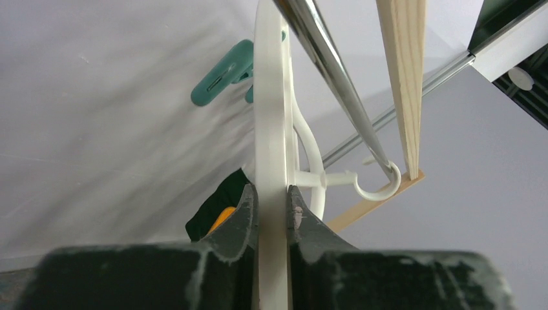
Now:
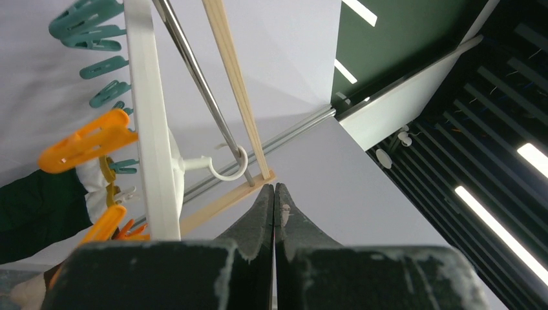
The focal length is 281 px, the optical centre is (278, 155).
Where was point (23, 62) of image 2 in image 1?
[181, 112]
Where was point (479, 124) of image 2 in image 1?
out of view
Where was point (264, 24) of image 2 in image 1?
out of view
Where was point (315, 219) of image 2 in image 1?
[452, 192]
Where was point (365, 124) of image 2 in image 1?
[503, 49]
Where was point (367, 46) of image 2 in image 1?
out of view
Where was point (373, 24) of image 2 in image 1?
out of view
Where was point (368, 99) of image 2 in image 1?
[514, 20]
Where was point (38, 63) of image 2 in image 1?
[191, 109]
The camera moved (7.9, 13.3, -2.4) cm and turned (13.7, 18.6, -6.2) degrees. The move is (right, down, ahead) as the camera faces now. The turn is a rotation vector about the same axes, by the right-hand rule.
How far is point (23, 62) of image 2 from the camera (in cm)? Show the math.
Match in image 1: (181, 112)
Lens distortion: small
Corrected for the turn = (181, 112) rotated by (-13.7, -18.6, 6.2) degrees = (66, 161)
Disparity in y = 161 − 62 = 99 px
Pixels from centre = 161 − 155 = 6 px
Depth = (focal length × move down − pixels from centre × move ahead) / disparity = (281 × 13.3 − 6 × (-2.4)) / 99 = (3737.3 − (-14.4)) / 99 = 3751.7 / 99 = 37.9 cm
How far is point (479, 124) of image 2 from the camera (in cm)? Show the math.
Match in image 1: out of view, so can't triangulate
Depth by eye ≈ 174.8 cm
